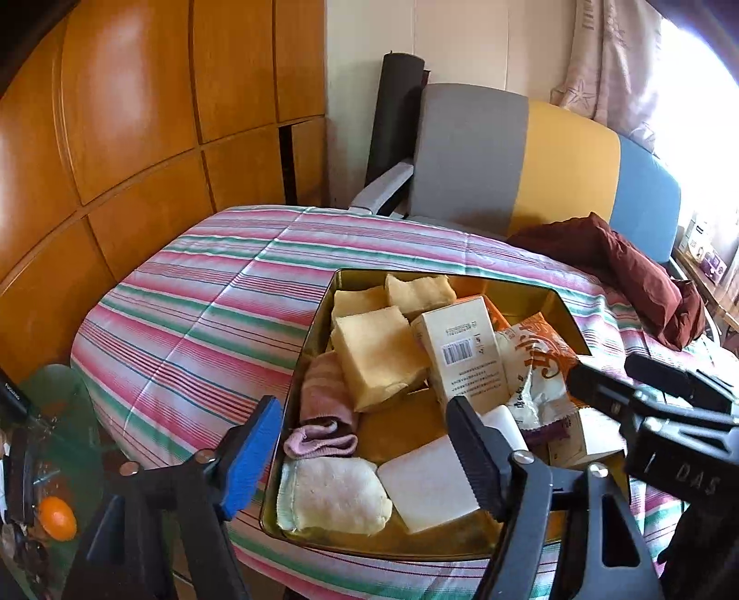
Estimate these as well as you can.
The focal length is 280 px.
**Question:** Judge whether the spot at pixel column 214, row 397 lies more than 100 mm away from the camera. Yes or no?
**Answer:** Yes

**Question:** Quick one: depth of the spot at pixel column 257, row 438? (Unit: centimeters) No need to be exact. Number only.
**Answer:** 8

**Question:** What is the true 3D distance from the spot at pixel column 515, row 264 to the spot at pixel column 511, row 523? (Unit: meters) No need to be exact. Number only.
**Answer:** 0.45

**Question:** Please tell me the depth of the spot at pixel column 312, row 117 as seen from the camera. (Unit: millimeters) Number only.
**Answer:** 1007

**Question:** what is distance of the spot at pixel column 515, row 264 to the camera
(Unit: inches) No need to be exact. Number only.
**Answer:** 16

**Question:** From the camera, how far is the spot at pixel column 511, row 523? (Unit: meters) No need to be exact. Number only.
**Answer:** 0.05

